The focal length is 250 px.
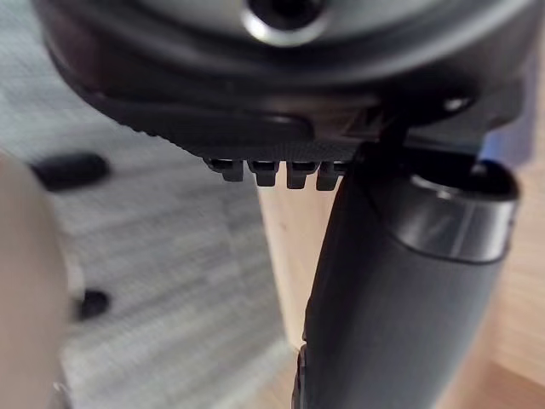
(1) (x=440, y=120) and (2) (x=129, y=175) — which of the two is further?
(2) (x=129, y=175)

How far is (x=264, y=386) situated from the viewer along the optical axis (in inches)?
30.12

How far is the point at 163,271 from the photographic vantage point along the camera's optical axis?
60.8 cm

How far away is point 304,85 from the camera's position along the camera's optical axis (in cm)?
4.4

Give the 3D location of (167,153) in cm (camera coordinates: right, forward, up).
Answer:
(-25.9, 56.9, 14.4)

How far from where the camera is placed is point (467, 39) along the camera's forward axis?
0.038 metres

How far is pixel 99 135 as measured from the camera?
1.628ft

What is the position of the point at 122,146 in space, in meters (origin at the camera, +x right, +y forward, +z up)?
(-0.329, 0.520, 0.148)

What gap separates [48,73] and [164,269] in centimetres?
43.6

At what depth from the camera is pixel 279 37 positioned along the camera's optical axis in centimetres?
4.0

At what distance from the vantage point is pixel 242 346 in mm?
762

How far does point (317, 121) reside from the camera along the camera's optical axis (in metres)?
0.051

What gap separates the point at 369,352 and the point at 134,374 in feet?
2.462

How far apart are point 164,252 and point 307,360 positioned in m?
0.604

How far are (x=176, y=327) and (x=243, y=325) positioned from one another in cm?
19.1

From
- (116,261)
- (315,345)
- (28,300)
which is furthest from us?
(116,261)

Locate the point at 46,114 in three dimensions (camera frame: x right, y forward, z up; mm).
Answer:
(-425, 449, 186)

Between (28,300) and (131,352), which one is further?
(131,352)

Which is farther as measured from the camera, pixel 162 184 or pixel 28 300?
pixel 162 184

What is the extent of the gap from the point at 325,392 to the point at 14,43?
0.670m

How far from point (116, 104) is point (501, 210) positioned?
0.073 metres

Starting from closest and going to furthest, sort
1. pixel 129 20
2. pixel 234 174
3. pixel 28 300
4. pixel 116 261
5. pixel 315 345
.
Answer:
pixel 129 20
pixel 315 345
pixel 234 174
pixel 28 300
pixel 116 261

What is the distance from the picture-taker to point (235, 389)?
774 mm
